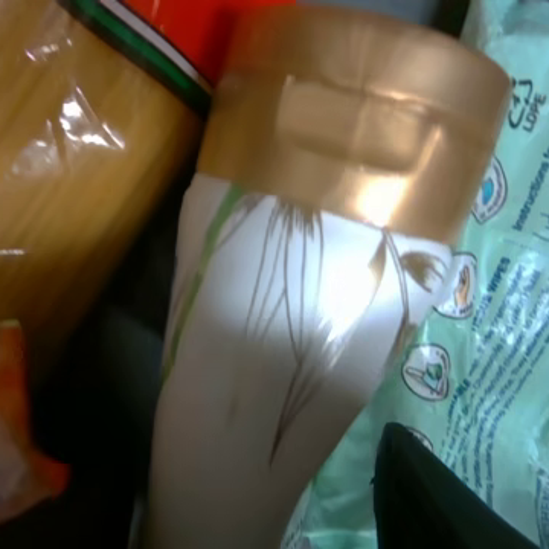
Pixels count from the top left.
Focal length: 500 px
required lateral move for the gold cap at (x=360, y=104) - right
